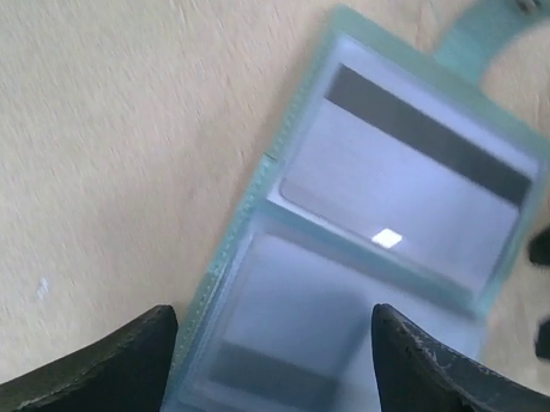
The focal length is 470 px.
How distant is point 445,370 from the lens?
0.088 metres

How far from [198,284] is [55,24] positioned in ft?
0.301

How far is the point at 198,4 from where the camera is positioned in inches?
6.23

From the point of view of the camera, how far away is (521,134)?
183 mm

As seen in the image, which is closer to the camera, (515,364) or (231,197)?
(231,197)

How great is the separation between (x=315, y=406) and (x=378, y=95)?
11.3 cm

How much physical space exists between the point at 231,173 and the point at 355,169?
44 mm

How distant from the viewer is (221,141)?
158mm

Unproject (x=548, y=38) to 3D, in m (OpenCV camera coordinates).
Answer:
(0.111, -0.068, 0.187)

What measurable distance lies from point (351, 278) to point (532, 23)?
12.7cm

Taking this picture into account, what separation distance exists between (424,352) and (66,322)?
0.109 m

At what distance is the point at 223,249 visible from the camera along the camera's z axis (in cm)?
15.7

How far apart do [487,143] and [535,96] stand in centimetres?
3.1

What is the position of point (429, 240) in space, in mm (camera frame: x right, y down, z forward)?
(57, 13, 170)

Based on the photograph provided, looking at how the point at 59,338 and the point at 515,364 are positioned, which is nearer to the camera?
the point at 59,338

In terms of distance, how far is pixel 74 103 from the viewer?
0.149 metres

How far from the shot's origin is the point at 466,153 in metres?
0.176

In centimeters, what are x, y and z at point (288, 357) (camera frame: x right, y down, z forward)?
(0.5, 5.2, 15.7)

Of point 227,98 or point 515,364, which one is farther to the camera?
point 515,364

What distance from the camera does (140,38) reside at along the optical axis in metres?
0.154

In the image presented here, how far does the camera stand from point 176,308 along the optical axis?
0.501 ft
